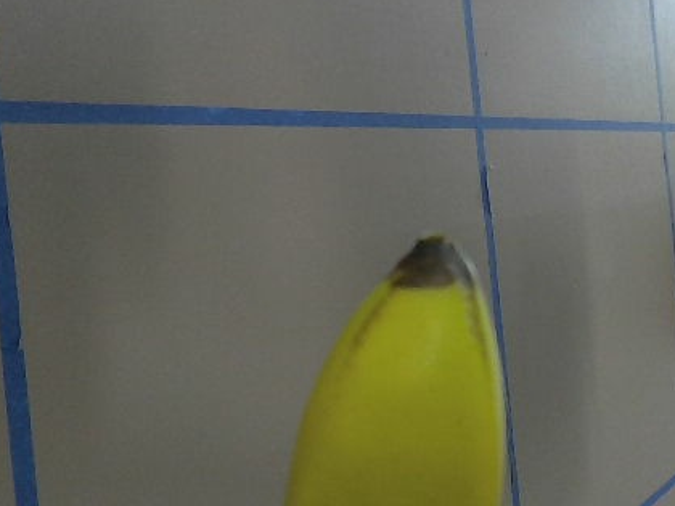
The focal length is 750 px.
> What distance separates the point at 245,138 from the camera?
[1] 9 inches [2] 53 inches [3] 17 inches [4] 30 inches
3
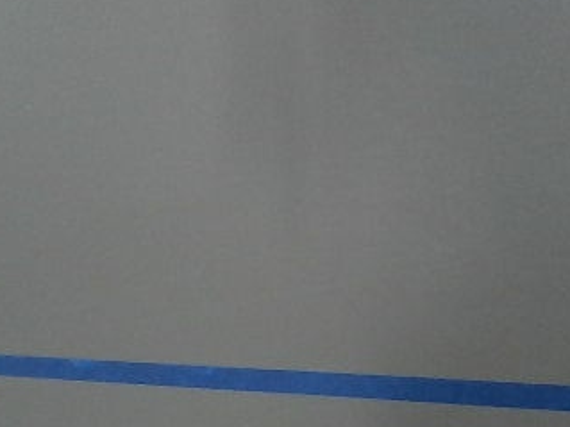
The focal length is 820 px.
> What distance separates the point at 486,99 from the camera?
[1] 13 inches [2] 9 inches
1
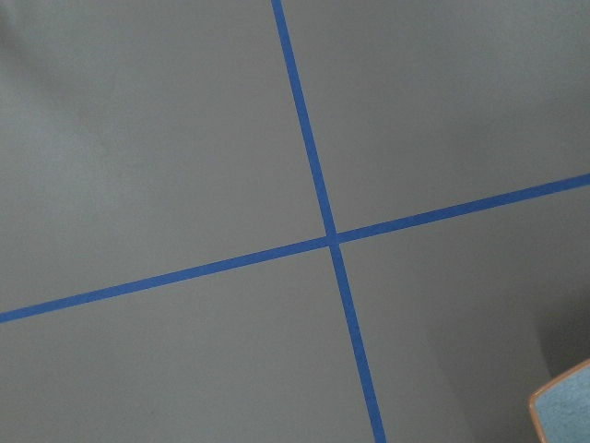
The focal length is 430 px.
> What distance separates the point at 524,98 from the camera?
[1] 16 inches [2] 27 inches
1
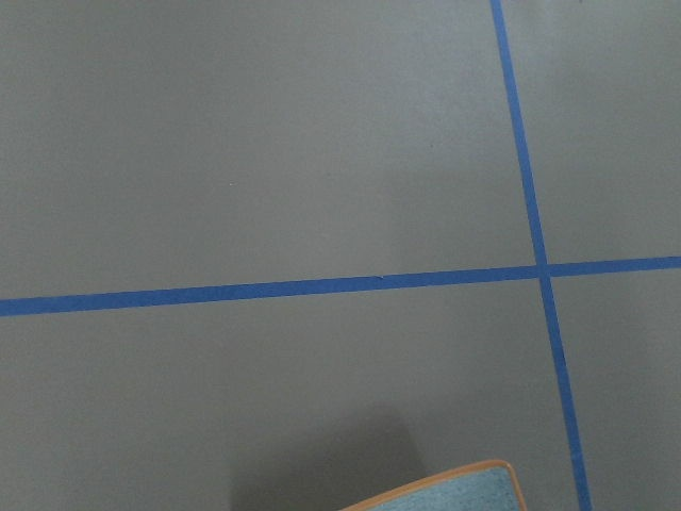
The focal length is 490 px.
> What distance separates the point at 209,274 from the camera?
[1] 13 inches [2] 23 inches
1
